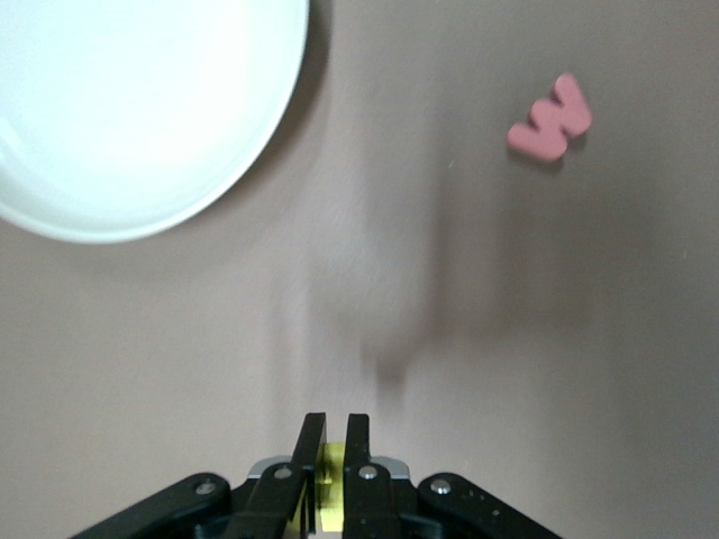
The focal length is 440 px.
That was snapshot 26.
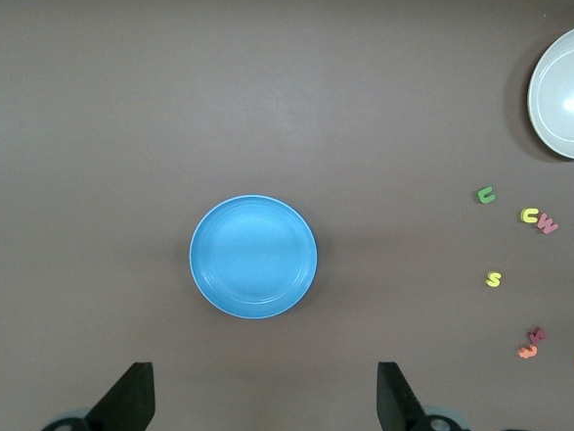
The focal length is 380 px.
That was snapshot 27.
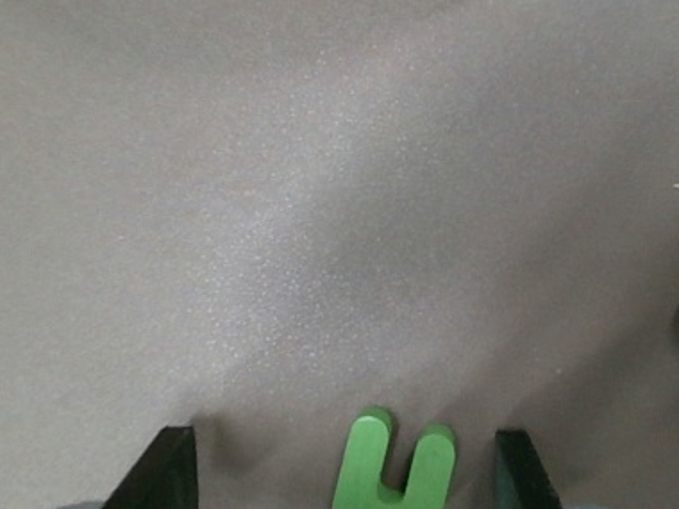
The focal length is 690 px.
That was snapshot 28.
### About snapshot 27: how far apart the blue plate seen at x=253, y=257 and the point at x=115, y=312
About 24.9 centimetres, straight-line.

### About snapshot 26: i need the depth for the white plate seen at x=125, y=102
The camera is 20.8 centimetres from the white plate seen at x=125, y=102.

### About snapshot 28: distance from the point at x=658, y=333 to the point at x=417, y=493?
I get 6.2 centimetres.

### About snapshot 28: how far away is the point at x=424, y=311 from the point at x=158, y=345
That's roughly 6.2 centimetres.

